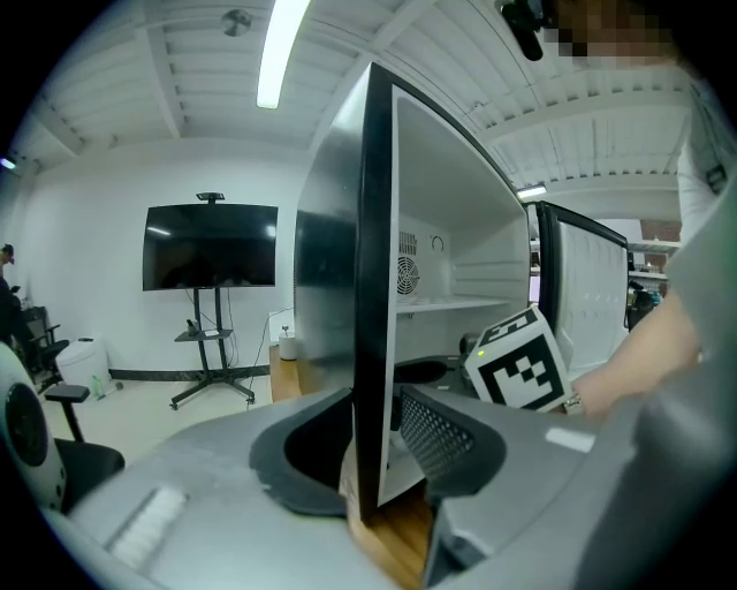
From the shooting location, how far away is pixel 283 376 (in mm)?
489

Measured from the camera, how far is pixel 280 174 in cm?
165.9

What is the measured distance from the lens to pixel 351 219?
111 mm

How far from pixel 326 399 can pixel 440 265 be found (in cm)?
43.8

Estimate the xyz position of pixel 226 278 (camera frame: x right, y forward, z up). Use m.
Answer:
(-1.229, 1.188, 0.180)

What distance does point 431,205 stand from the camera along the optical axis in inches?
12.42

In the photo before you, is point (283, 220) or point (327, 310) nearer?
point (327, 310)

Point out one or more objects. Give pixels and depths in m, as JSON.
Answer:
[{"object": "side panel", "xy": [374, 229], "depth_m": 0.101}]

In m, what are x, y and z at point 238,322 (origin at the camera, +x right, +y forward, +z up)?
(-1.375, 1.505, -0.225)

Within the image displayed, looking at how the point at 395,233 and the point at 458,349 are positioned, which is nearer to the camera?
the point at 395,233

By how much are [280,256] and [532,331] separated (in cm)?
203.0

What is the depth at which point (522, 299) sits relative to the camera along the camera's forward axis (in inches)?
12.15

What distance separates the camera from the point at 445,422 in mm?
67

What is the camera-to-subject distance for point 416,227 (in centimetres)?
39.3

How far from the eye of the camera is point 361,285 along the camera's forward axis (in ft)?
0.354

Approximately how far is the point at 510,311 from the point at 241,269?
5.607ft

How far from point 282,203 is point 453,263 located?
2.048 meters

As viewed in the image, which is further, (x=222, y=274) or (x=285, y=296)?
(x=285, y=296)
